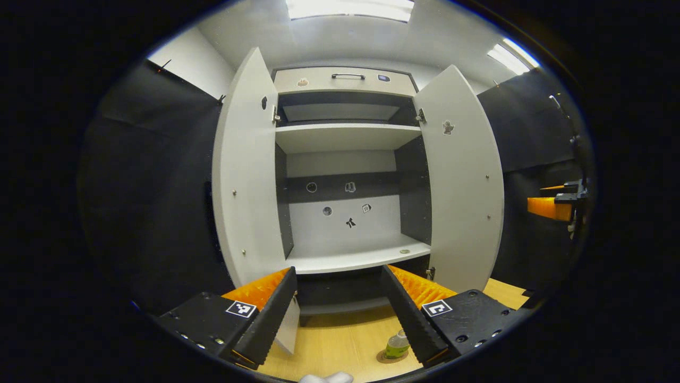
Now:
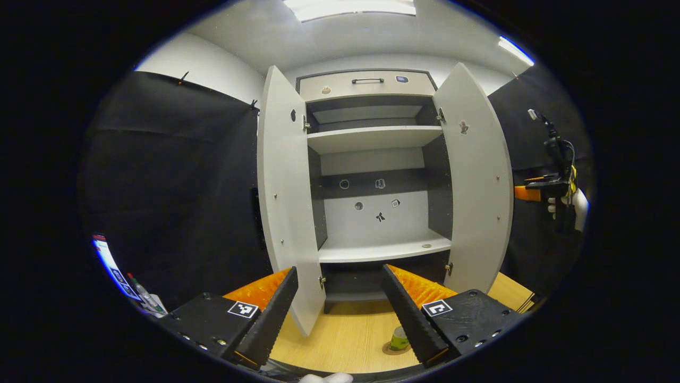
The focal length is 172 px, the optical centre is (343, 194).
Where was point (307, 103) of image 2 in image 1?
[280, 94]
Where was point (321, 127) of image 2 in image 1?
[290, 124]
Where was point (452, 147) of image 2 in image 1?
[432, 148]
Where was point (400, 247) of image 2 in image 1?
[374, 254]
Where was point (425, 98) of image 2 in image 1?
[405, 99]
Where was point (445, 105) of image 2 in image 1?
[427, 105]
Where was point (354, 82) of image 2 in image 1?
[333, 76]
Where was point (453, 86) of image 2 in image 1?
[440, 86]
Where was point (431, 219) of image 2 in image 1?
[404, 224]
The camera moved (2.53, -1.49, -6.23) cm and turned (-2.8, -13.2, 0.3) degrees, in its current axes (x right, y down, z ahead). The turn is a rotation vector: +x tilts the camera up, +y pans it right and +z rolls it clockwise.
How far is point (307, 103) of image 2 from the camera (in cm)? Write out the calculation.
Match in image 1: (280, 94)
Lens distortion: too large to triangulate
Depth ≈ 48.9 cm
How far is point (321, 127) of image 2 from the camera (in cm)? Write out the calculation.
Match in image 1: (290, 124)
Lens distortion: too large to triangulate
Depth ≈ 71.4 cm
